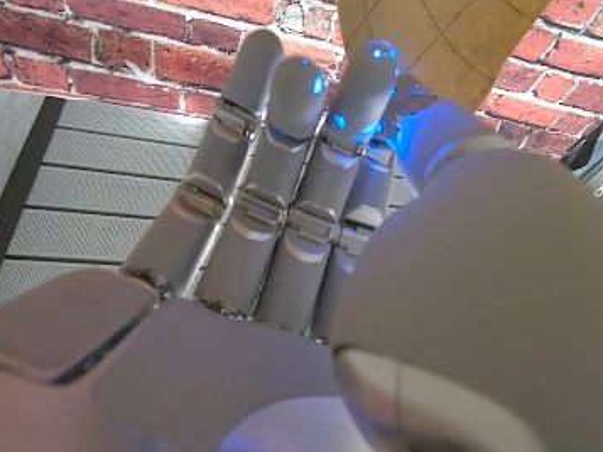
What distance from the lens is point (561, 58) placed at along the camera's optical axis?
74.0 cm

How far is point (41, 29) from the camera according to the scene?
2.067 ft

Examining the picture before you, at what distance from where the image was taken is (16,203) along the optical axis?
136.7 centimetres

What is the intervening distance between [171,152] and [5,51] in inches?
42.31

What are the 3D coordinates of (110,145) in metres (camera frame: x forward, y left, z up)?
(1.631, 0.815, 0.316)

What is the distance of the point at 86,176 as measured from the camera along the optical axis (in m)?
1.524

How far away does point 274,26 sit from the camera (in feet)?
2.141

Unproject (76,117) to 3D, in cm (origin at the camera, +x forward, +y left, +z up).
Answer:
(165.2, 96.9, 43.4)

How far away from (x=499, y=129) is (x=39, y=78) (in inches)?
37.40

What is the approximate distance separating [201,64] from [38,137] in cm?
120.9

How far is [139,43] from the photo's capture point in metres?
0.664

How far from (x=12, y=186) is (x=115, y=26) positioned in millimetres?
1075

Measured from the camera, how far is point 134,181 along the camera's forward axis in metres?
1.578

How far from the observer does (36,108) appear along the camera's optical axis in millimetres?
1566

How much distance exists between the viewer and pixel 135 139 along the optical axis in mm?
1687

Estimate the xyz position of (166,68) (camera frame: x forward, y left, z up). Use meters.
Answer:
(0.692, 0.245, 0.264)

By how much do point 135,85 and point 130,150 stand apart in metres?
1.047

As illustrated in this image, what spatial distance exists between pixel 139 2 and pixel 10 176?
1158 millimetres
